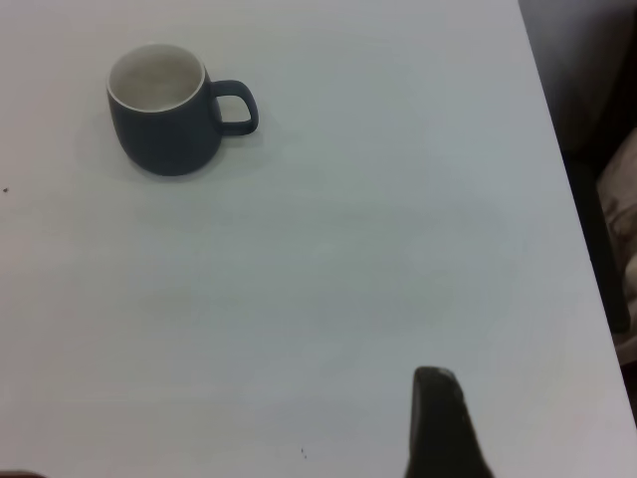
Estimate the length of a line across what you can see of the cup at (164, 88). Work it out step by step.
Actual size ≈ 11.2 cm
Endpoints: (137, 48), (211, 156)
Apparent size = √((211 - 137)² + (156 - 48)²) = 131 px
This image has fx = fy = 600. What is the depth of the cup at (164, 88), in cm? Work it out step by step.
Distance from the camera = focal length · actual size / apparent size = 600 · 11.2 / 131 = 51.3 cm
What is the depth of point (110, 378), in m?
0.469
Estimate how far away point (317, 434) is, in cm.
45.0
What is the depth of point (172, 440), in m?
0.447
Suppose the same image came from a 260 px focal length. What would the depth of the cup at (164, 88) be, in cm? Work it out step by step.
Distance from the camera = focal length · actual size / apparent size = 260 · 11.2 / 131 = 22.2 cm
